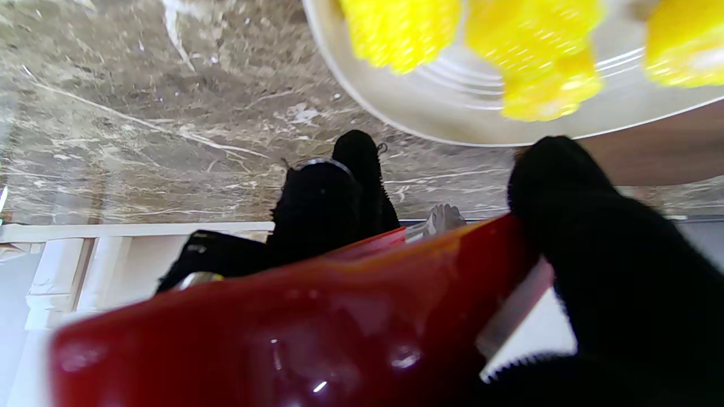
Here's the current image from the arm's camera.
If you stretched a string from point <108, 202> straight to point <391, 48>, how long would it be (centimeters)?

Roughly 47.8 centimeters.

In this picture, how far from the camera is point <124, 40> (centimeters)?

Roughly 17.1 centimeters.

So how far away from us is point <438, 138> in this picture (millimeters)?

Roughly 207 millimeters.

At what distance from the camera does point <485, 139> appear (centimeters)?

Roughly 21.6 centimeters.

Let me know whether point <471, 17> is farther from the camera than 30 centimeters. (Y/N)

N.

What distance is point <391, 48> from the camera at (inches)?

Roughly 4.6 inches.

